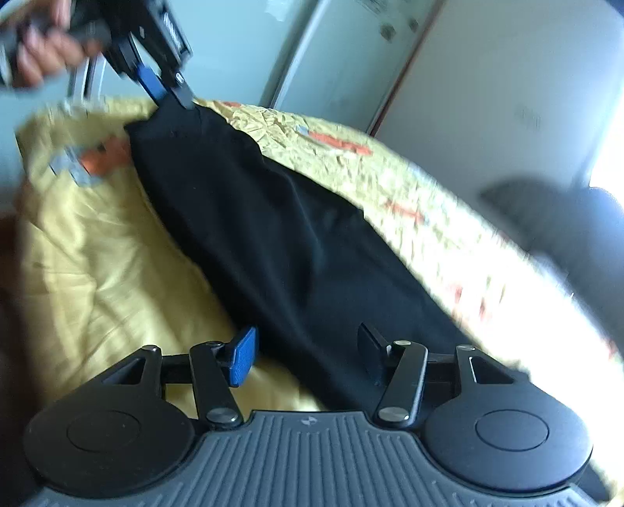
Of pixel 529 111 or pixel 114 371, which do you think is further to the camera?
pixel 529 111

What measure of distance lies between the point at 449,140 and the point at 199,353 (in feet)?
5.390

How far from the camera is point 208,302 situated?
0.174 meters

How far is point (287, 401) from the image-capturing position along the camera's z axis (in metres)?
0.140

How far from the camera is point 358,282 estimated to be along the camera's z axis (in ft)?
0.763

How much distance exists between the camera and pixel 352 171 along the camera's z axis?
0.543 meters

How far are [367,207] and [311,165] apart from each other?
0.392 feet

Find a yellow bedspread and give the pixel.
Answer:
[97, 254]

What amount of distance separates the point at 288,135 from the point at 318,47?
0.745m

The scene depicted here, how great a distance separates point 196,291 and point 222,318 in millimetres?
29

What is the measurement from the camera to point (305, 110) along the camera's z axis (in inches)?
46.78

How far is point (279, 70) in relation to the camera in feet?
3.169

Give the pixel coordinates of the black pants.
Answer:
(273, 234)

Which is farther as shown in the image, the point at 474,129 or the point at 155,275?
the point at 474,129

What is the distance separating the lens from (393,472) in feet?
0.132

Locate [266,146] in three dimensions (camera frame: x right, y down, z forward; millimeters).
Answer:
(-71, -191, 451)

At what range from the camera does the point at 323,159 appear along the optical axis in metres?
0.517

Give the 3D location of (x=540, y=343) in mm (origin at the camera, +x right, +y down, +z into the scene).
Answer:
(381, 132, 356)

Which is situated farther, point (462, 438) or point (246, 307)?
point (246, 307)
